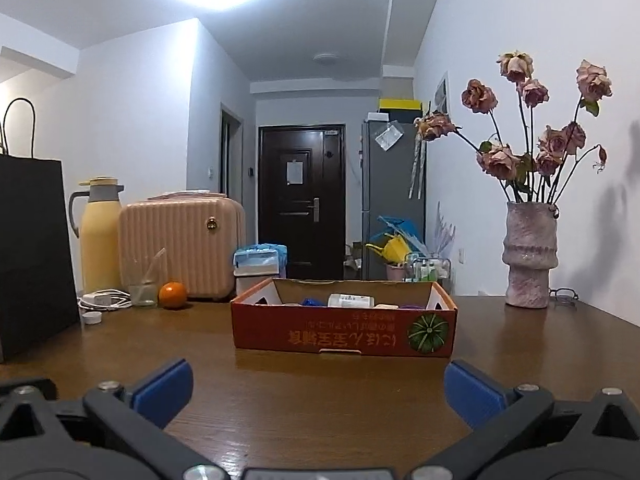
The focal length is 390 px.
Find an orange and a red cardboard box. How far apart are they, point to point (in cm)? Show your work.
Orange: at (173, 295), depth ≈ 78.9 cm
Red cardboard box: at (343, 331), depth ≈ 53.9 cm
Gap in the image plane ≈ 34.9 cm
Depth gap = 78.9 - 53.9 = 25.0 cm
Distance = √(gap in the image plane² + depth gap²) = √(34.9² + 25.0²) = 42.9 cm
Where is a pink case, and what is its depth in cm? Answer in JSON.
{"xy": [183, 250], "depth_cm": 85.0}
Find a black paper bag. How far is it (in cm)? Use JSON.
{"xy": [9, 255], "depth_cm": 46.5}
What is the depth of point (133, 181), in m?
2.987
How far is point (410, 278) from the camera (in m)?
2.575
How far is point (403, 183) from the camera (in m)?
3.309
